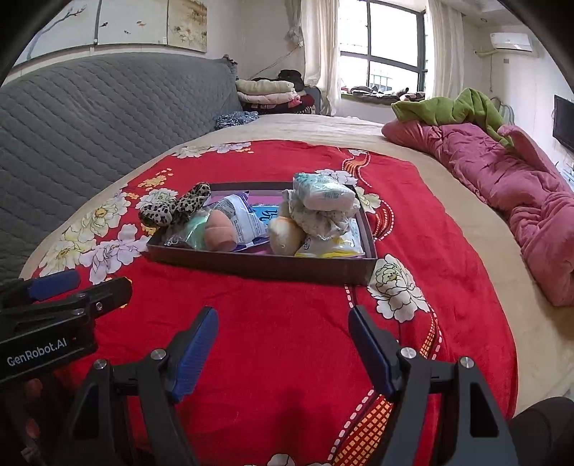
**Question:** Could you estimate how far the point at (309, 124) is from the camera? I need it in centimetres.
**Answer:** 115.8 centimetres

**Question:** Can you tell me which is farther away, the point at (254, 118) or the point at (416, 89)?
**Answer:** the point at (416, 89)

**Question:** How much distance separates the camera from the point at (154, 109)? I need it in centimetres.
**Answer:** 70.3 centimetres

